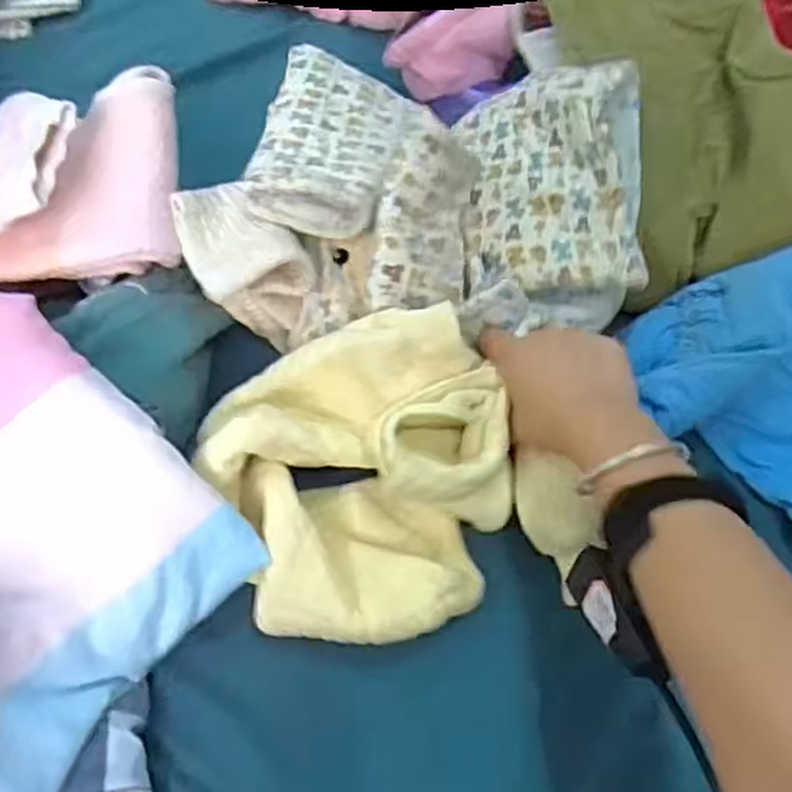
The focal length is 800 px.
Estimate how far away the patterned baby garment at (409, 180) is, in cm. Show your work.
Endpoints: (172, 205), (639, 183)
Real span ≈ 34.6 cm
Span in pixels = √((639 − 172)² + (205 − 183)²) = 468 px
Distance = focal length × real span / span in pixels = 800 × 34.6 / 468 = 59.1 cm
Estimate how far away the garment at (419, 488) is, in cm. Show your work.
Endpoints: (253, 604), (577, 477)
Real span ≈ 21.9 cm
Span in pixels = √((577 − 253)² + (604 − 477)²) = 348 px
Distance = focal length × real span / span in pixels = 800 × 21.9 / 348 = 50.3 cm
